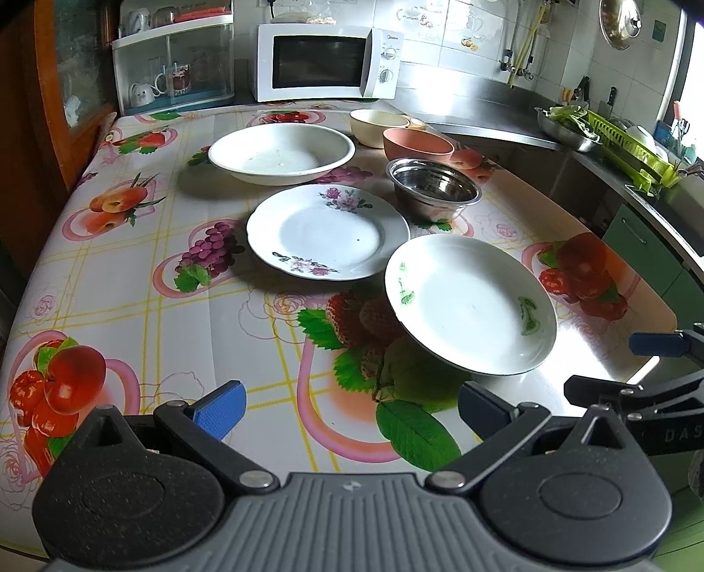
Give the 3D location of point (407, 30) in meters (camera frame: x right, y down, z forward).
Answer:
(0.223, -1.097, 0.951)

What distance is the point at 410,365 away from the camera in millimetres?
261

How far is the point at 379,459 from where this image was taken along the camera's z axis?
0.686 ft

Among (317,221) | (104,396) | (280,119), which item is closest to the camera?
(104,396)

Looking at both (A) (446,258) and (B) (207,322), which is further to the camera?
(A) (446,258)

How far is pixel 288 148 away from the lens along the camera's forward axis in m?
0.519

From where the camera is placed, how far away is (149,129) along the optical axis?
646 mm

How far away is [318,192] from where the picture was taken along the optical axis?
0.393 metres

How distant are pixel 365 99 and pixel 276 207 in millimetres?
722

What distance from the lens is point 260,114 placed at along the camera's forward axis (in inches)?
25.26

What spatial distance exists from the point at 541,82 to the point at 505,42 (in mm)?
311

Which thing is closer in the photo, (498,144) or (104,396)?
(104,396)

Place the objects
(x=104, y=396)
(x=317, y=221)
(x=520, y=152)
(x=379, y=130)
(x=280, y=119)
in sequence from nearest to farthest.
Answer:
(x=104, y=396)
(x=317, y=221)
(x=379, y=130)
(x=280, y=119)
(x=520, y=152)

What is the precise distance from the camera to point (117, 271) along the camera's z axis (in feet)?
0.978

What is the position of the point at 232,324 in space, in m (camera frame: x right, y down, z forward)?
(-0.103, 0.017, 0.271)

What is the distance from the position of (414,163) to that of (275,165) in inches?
8.42

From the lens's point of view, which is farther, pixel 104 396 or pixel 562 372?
pixel 562 372

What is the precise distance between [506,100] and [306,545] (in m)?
1.808

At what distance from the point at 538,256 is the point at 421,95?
989 millimetres

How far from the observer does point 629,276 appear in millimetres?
298

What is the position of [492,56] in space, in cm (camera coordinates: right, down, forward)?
(65.7, -116.1, 109.3)

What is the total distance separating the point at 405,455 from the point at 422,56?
144.2cm

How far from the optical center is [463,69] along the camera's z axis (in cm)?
113.0
